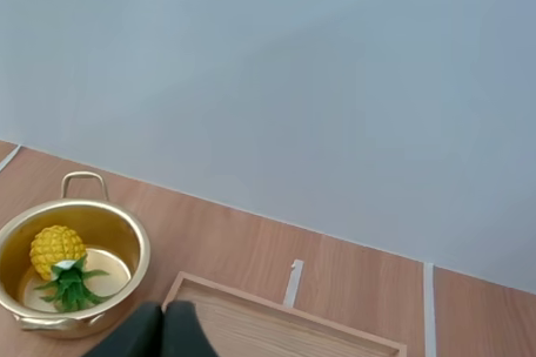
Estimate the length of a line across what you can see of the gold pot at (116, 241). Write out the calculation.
Physical span ≈ 16.1 cm
Opposite edges: (12, 314), (131, 214)
Span in pixels = √((131 - 12)² + (314 - 214)²) = 155 px
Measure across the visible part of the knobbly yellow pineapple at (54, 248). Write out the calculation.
Physical span ≈ 5.7 cm
Opposite edges: (33, 264), (77, 232)
Span in pixels = √((77 - 33)² + (264 - 232)²) = 54 px
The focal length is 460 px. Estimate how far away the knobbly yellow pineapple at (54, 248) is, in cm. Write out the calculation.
Depth = focal length · physical span / span in pixels = 460 · 5.7 / 54 = 48.6 cm
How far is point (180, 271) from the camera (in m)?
0.555
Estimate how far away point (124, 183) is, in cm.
66.0
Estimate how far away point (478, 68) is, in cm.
42.3
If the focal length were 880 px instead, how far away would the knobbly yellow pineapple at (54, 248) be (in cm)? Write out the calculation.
Depth = focal length · physical span / span in pixels = 880 · 5.7 / 54 = 92.9 cm
